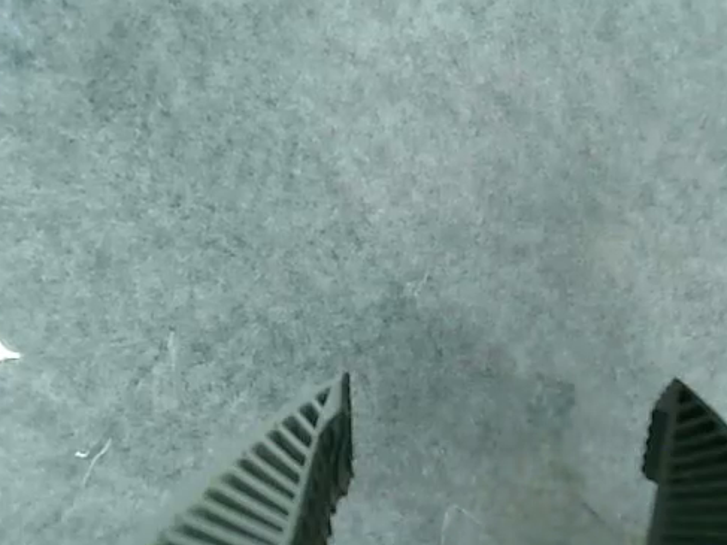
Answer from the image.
Input: Work out how far the point at <318, 523> is from the point at <697, 238>. Give it in inches. Number only.
Output: 6.1
Input: What depth would a depth sensor at the camera report for the point at <717, 142>? Give it in inches. Number only.
Output: 8.0
Input: what's the real distance the point at <423, 312> to the point at <717, 142>
Give it in inches. Number only.
Output: 4.2
Input: Camera-to-point at <656, 544> range? Give it in inches. Number only.
Output: 3.2
